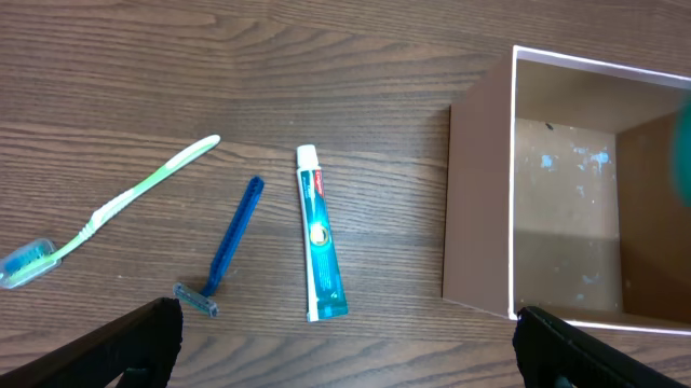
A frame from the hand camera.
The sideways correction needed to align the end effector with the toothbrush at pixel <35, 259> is twenty-three centimetres left.
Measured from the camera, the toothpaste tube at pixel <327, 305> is twenty-eight centimetres away.
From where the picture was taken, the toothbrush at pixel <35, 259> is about twenty-six centimetres away.
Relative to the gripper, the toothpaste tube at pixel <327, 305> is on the left.
